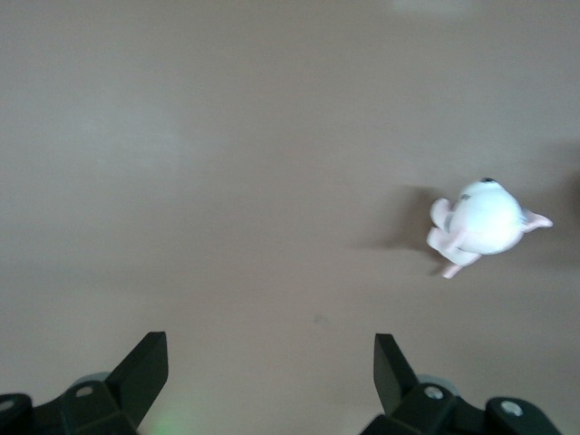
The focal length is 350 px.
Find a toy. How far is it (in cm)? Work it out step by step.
Position in the image: (486, 222)
Opposite edges: (430, 245), (517, 202)
Apparent size = √((517 - 430)² + (245 - 202)²) = 97 px
Physical size ≈ 14.8 cm
Distance from the camera = focal length · physical size / apparent size = 350 · 14.8 / 97 = 53.4 cm
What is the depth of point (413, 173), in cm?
65.1
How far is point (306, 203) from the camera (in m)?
0.651
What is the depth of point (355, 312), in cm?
67.6
